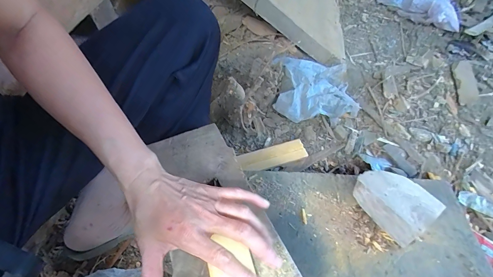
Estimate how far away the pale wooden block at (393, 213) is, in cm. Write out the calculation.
Endpoints: (360, 174), (423, 232)
Real span ≈ 13.6 cm
Apparent span = sqrt((423 - 360)^2 + (232 - 174)^2) = 86 px
Focal length ≈ 280 px
Distance from the camera = focal length * real span / apparent span = 280 * 13.6 / 86 = 44.3 cm
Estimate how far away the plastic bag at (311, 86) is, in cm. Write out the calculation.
Endpoints: (272, 107), (359, 107)
Real span ≈ 23.8 cm
Apparent span = 359 - 272 = 87 px
Distance from the camera = focal length * real span / apparent span = 280 * 23.8 / 87 = 76.6 cm
